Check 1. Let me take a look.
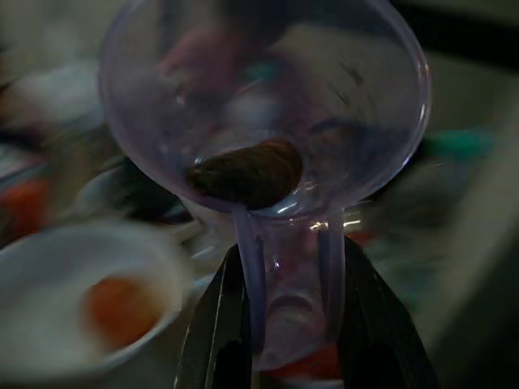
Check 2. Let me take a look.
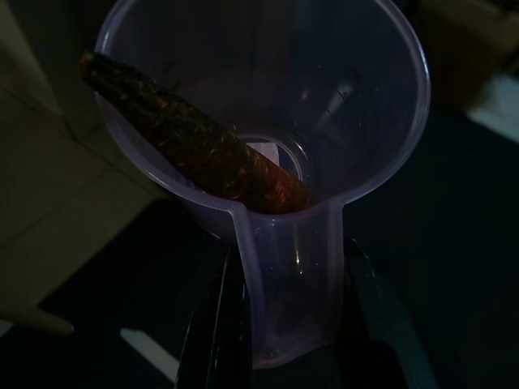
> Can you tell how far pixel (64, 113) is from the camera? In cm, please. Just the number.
83.0
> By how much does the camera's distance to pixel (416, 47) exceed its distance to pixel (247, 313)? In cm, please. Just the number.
3.2
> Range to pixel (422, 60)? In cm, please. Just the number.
10.1
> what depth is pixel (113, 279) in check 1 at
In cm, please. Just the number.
28.0
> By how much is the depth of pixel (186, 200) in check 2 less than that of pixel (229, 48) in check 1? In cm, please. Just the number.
5.2
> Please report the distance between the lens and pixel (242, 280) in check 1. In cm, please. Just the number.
7.7
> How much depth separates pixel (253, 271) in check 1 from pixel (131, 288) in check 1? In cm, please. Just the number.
20.6
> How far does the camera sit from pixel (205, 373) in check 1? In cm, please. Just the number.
6.2
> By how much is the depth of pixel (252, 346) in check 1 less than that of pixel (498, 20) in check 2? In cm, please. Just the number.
91.4
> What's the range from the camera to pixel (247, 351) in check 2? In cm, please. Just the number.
6.6
